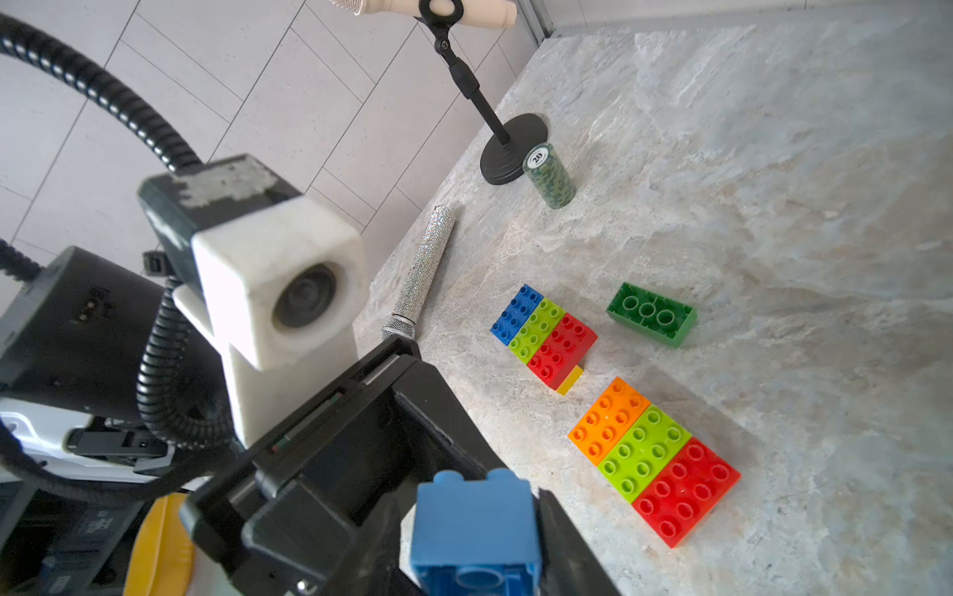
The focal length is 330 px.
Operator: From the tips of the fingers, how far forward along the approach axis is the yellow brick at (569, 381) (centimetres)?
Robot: 21.2
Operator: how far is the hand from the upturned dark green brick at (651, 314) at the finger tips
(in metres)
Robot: 0.277
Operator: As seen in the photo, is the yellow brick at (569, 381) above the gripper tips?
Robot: yes
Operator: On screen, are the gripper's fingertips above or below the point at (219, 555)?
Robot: above
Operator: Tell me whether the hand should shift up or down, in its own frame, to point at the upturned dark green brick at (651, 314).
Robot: down
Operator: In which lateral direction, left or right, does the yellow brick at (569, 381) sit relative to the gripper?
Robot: right
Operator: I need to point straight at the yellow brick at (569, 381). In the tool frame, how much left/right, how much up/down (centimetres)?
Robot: right 10.6, down 11.8
